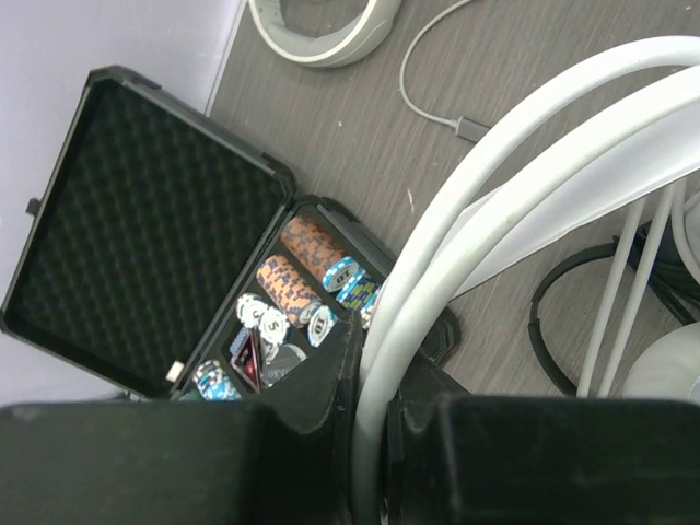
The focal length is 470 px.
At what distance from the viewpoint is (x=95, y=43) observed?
0.529 meters

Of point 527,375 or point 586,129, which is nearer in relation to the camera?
point 586,129

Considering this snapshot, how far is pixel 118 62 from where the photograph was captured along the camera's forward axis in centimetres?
55.5

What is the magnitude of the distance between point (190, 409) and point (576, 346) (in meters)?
0.394

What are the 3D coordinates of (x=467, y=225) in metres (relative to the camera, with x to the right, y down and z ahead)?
(0.021, -0.007, 0.085)

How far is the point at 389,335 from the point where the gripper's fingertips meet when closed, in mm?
59

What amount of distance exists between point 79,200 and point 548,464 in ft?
1.842

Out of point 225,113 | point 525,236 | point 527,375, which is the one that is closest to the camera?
point 525,236

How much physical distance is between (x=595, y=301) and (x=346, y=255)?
216 millimetres

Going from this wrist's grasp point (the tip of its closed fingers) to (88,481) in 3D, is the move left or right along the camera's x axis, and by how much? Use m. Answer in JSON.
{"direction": "left", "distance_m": 0.024}

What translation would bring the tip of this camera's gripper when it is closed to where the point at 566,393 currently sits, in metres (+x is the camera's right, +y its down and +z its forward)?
(0.164, 0.085, 0.212)

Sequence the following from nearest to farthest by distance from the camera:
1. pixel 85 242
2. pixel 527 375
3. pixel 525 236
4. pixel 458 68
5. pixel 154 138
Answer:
pixel 525 236 → pixel 527 375 → pixel 458 68 → pixel 154 138 → pixel 85 242

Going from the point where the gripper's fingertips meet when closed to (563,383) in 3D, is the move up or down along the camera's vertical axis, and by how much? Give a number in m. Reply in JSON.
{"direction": "down", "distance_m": 0.077}

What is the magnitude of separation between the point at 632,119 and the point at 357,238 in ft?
1.199

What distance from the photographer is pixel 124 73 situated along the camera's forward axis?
1.463 feet

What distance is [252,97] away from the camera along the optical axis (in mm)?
588

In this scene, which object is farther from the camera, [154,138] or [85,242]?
[85,242]

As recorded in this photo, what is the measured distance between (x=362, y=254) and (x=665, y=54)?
0.340 m

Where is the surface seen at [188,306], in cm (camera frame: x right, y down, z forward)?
(-18.4, 5.1, 55.3)

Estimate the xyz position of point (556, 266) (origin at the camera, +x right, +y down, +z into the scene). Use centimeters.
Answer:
(15.6, 0.3, 34.8)

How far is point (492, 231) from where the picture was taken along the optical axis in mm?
82

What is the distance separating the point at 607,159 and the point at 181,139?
45.0 centimetres

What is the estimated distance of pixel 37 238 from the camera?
51.4 cm

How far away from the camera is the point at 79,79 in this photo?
1.752 feet

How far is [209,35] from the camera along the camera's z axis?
2.026 ft

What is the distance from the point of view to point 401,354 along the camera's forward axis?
0.089 m

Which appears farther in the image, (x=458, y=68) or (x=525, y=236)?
(x=458, y=68)
